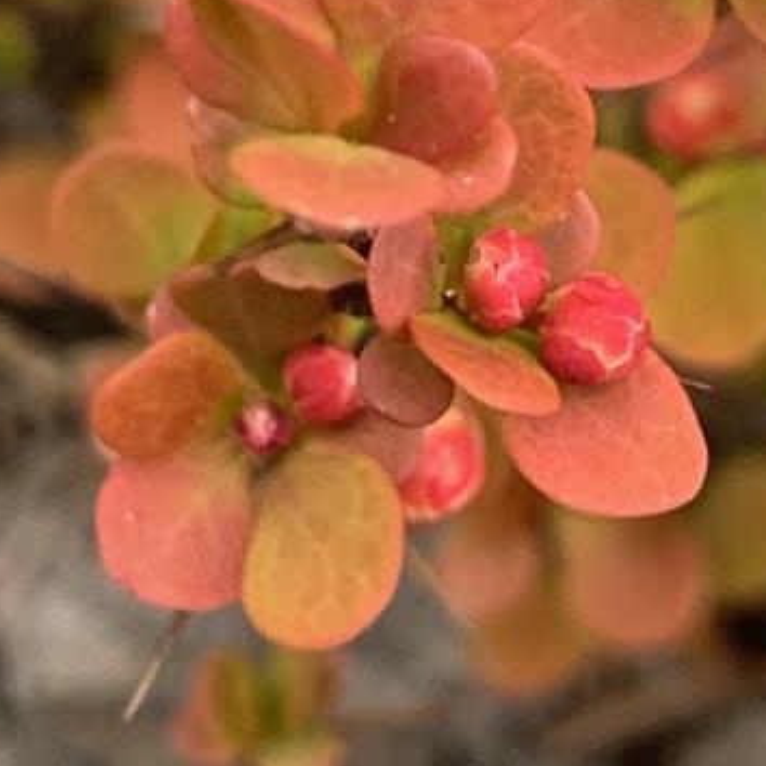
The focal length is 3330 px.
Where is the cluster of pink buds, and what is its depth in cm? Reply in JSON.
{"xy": [559, 317], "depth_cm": 19.8}
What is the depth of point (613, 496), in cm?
19.5
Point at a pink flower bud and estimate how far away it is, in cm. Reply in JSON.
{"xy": [444, 468], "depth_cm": 21.7}
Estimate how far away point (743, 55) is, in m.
0.269
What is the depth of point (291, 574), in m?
0.202
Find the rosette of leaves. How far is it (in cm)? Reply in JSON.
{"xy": [275, 256], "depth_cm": 20.1}
